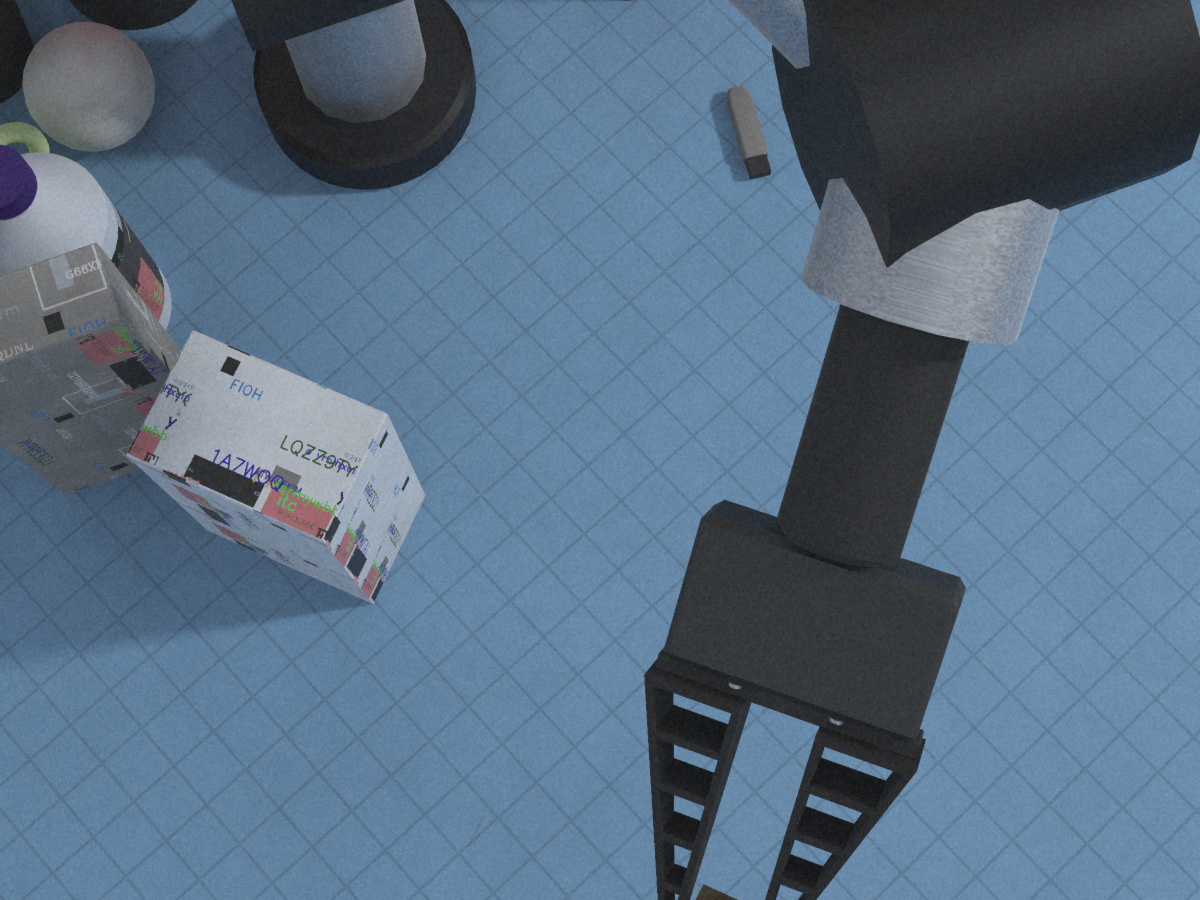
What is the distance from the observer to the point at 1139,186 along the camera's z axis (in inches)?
36.96

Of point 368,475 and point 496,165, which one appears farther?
point 496,165

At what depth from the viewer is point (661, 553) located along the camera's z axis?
0.891m

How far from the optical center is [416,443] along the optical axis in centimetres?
90.7

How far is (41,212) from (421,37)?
22.5 centimetres

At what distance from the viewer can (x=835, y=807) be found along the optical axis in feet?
2.815

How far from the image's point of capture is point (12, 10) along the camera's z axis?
91.1cm

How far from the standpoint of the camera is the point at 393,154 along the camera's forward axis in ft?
2.987

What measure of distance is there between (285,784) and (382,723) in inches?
2.18

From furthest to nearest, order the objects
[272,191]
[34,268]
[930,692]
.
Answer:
[272,191] → [34,268] → [930,692]

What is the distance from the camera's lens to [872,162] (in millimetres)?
479

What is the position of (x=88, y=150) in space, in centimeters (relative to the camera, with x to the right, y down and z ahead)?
(-26.9, -15.7, 92.3)

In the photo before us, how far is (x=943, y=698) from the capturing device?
871 millimetres

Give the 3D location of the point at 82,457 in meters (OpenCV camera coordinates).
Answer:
(-0.252, 0.004, 0.858)

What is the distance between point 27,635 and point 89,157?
260 millimetres

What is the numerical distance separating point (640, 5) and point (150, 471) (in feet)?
1.286

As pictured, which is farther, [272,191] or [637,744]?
[272,191]

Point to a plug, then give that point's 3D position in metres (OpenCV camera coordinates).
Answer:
[748,132], at (0.079, -0.170, 0.939)
